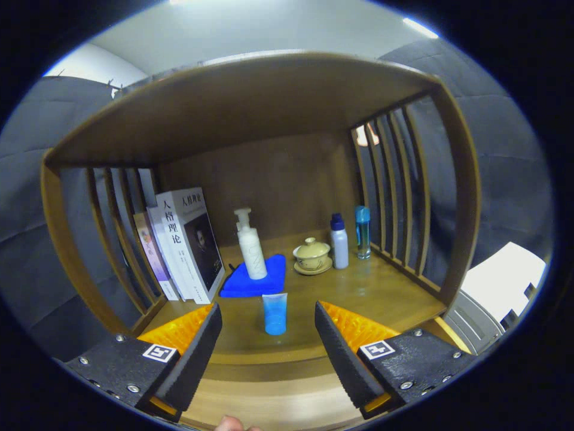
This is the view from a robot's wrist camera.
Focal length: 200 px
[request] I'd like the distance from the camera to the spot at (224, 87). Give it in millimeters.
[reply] 159
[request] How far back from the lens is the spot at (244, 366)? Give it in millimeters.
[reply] 179
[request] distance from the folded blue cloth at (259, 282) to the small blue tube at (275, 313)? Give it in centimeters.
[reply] 11.9
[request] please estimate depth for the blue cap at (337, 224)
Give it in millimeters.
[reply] 402
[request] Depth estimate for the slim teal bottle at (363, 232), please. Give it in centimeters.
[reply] 43.3
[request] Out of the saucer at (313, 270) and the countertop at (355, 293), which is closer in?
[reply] countertop
